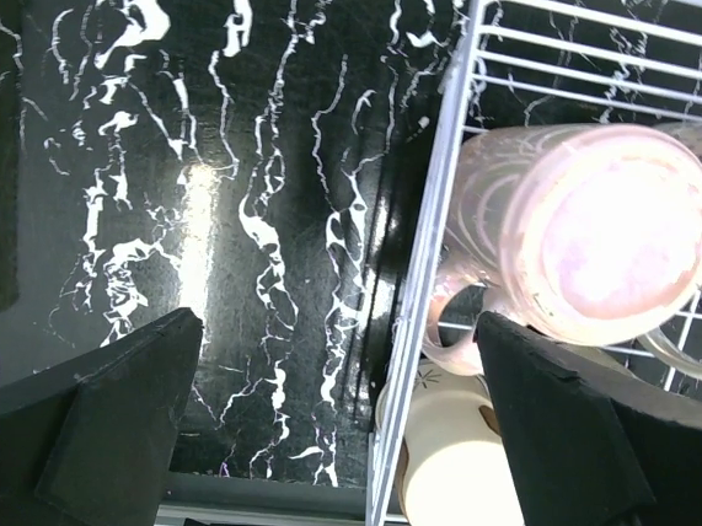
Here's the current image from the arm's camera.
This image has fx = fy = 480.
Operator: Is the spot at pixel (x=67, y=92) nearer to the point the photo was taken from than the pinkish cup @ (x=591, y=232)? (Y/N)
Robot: N
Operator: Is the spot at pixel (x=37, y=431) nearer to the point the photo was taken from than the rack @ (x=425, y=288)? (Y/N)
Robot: Y
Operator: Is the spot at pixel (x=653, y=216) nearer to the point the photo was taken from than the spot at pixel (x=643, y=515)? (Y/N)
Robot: N
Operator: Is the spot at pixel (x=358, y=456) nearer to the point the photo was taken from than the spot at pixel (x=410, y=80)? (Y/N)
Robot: N
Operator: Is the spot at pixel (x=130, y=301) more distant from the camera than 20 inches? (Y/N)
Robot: N
